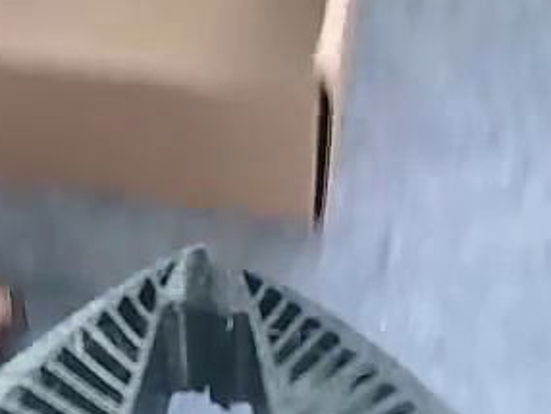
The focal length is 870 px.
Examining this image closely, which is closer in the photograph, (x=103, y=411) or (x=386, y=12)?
(x=103, y=411)

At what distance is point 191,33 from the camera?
302 mm

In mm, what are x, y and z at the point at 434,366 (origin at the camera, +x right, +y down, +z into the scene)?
(42, 41, 234)

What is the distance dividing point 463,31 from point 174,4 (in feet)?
0.340

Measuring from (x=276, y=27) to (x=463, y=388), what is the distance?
13.9cm

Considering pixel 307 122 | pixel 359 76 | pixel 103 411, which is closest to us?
pixel 103 411

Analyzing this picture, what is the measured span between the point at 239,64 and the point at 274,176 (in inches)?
2.48

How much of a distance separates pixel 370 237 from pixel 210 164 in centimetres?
5.2

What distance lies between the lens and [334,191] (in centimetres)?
26.4

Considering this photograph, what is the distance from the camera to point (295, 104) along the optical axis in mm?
218

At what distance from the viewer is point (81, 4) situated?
311 mm

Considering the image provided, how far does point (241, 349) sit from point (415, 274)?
0.140 m

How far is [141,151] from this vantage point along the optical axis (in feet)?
0.799

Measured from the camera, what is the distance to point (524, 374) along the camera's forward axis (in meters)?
0.233

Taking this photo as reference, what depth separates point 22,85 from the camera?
22.5 centimetres

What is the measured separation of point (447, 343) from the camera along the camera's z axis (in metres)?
0.238

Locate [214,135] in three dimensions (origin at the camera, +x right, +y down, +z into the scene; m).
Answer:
(-0.016, -0.019, 0.232)

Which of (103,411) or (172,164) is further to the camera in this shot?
(172,164)

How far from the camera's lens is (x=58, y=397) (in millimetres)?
98

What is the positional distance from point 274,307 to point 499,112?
0.183 metres

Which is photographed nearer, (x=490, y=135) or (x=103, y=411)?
(x=103, y=411)

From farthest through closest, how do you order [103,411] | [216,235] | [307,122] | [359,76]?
[359,76] → [216,235] → [307,122] → [103,411]

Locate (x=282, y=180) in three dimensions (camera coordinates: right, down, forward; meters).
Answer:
(0.002, -0.008, 0.246)
